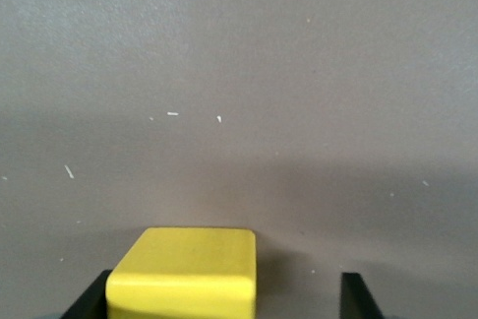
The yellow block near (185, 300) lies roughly 0.040 m from the fingertips.
